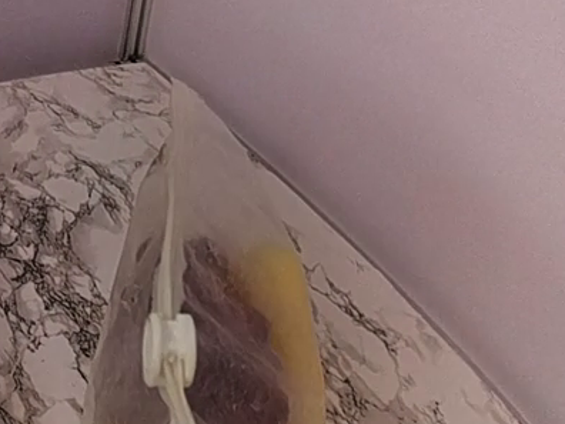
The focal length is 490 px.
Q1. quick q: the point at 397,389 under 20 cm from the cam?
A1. no

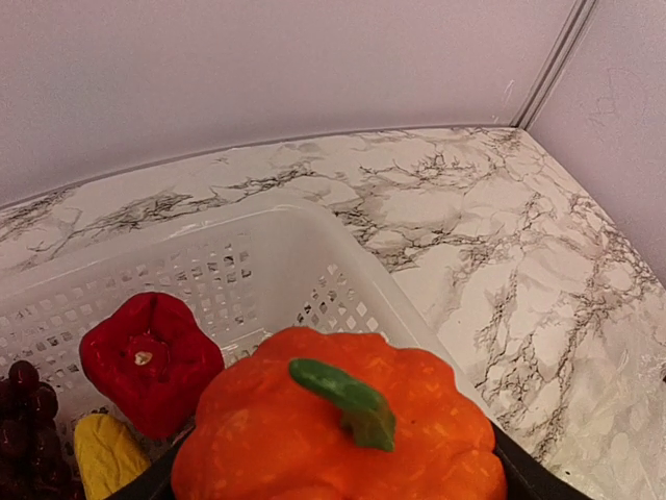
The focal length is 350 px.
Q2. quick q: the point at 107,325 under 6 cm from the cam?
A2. no

